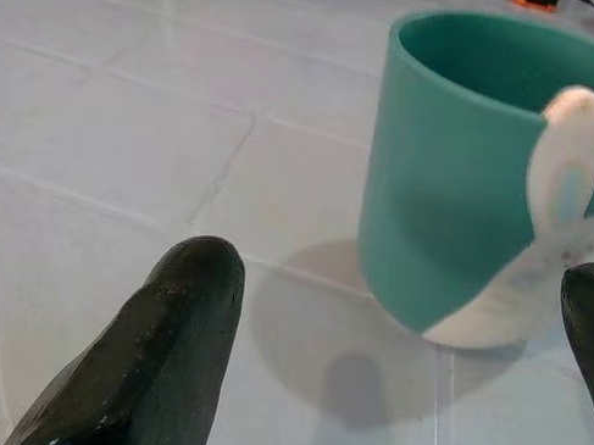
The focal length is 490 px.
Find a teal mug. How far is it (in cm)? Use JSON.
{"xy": [461, 261], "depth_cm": 14.0}
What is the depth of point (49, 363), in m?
0.148
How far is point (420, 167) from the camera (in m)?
0.130
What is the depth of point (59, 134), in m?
0.237
